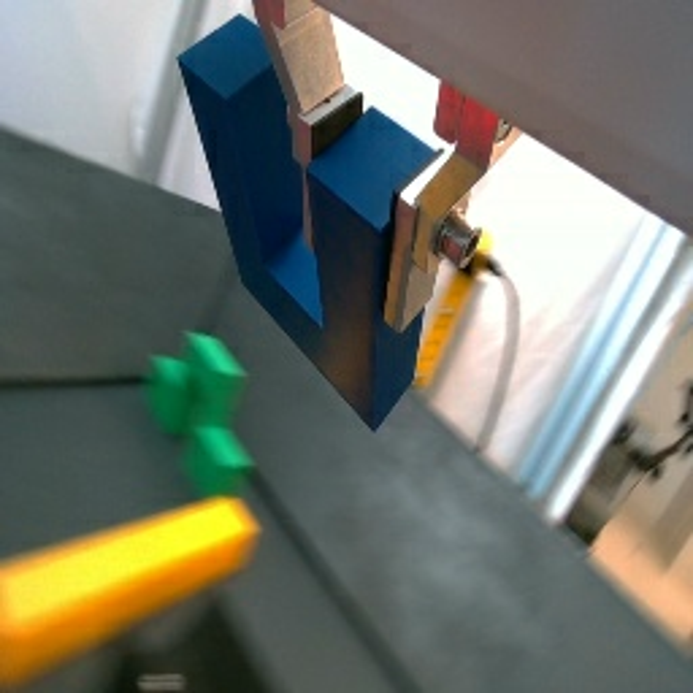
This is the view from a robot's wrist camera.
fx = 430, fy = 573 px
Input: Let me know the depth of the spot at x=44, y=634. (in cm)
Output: approximately 25.9 centimetres
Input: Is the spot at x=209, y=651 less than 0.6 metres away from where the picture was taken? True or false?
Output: true
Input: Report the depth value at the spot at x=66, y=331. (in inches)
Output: approximately 18.6 inches
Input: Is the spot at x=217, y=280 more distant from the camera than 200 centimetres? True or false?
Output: false
